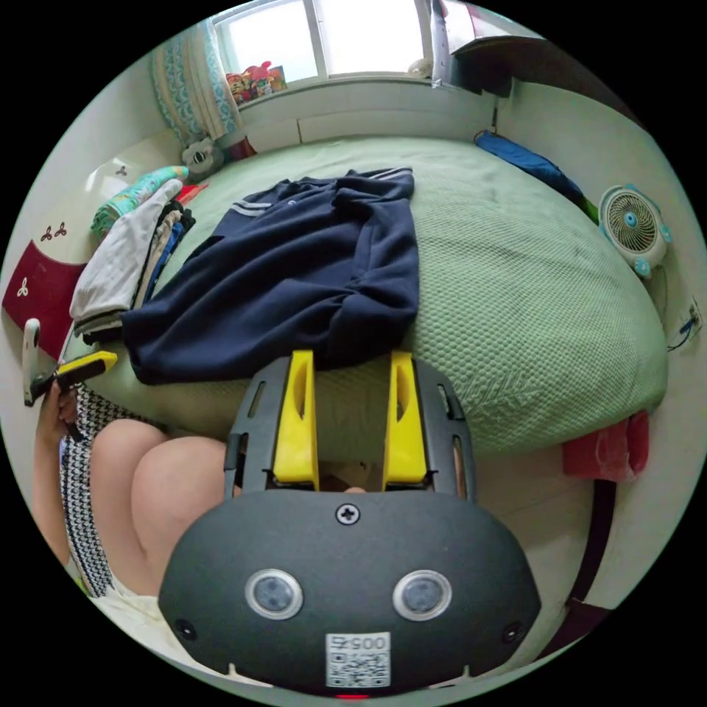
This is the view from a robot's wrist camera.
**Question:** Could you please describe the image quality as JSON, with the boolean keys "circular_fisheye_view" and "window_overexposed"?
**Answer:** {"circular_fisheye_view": true, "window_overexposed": true}

**Question:** Order the spot at pixel [448, 224] and the spot at pixel [482, 378] by distance to the camera: which is closest?
**Answer:** The spot at pixel [482, 378]

**Question:** Camera distance of the spot at pixel [501, 425]?
**Answer:** 15.8 centimetres

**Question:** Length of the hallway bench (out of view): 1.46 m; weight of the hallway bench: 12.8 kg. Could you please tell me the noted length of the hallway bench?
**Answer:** The hallway bench is noted as 1.46 m long.

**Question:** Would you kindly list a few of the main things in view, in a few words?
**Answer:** Bed, navy shirt, folded clothes, fan, curtain, window, gripper

**Question:** Work out which of the spot at pixel [482, 196] and the green bed at [530, 309] is closer to the camera.
**Answer:** The green bed at [530, 309]

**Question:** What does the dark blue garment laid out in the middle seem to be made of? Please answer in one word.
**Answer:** Fabric

